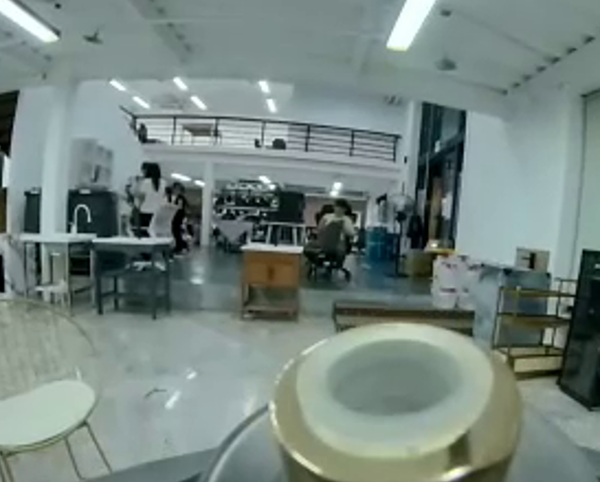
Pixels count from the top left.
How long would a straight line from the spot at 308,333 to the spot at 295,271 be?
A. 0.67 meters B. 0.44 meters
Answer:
A
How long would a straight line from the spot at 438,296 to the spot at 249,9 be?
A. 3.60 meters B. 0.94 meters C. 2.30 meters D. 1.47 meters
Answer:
A
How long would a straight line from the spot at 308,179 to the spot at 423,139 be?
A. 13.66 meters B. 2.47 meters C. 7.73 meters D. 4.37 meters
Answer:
B
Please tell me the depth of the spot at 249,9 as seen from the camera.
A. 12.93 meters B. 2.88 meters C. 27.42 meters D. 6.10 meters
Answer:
B
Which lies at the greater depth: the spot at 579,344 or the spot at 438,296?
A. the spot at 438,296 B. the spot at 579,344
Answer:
A
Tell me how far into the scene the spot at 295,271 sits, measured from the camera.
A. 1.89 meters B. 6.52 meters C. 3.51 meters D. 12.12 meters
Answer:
C
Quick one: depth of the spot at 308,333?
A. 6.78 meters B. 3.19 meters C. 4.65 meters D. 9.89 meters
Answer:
B
